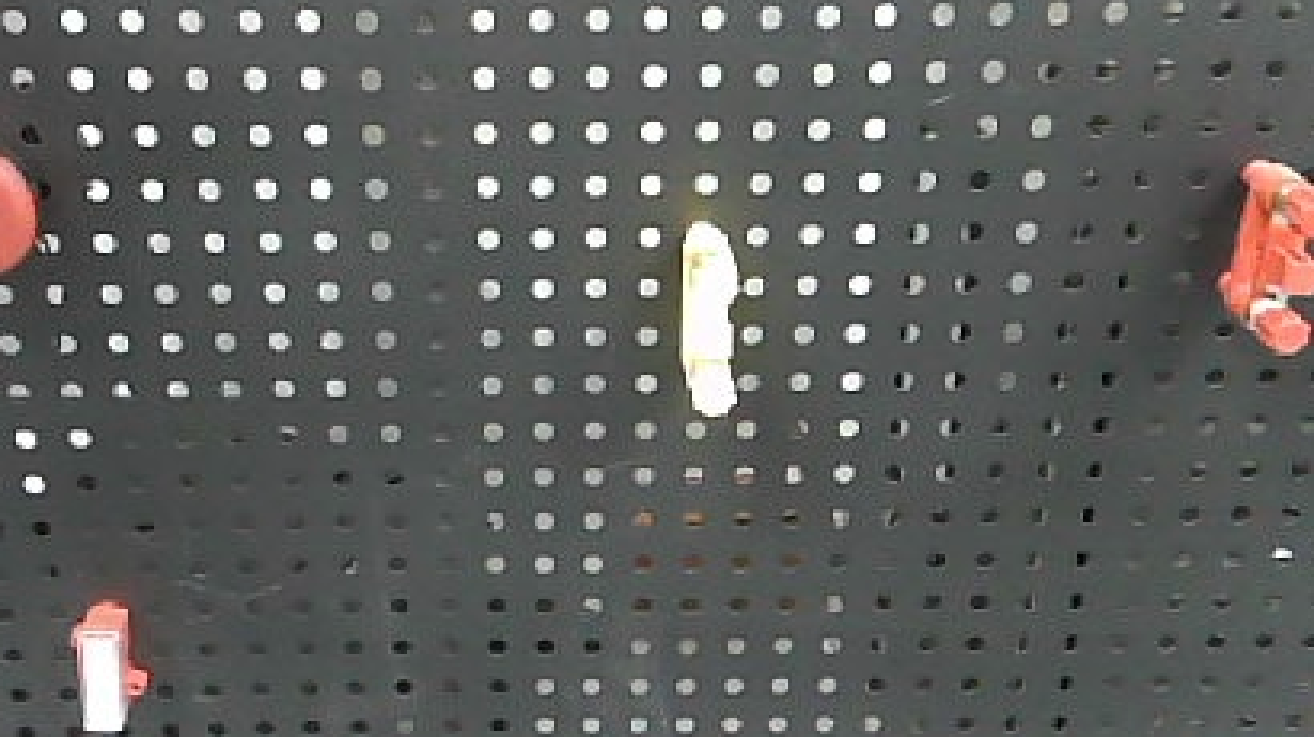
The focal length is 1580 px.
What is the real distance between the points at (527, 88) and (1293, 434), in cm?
26.4
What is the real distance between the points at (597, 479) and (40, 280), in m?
0.177
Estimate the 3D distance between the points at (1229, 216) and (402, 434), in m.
0.252
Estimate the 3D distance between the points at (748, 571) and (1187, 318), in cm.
15.5
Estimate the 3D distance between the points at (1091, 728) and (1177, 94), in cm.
21.5
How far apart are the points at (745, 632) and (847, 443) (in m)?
0.074
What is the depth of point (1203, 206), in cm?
46.2
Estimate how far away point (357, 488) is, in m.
0.497
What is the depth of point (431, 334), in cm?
47.4
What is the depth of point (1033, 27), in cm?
43.8
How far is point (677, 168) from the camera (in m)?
0.452
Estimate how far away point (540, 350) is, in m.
0.478
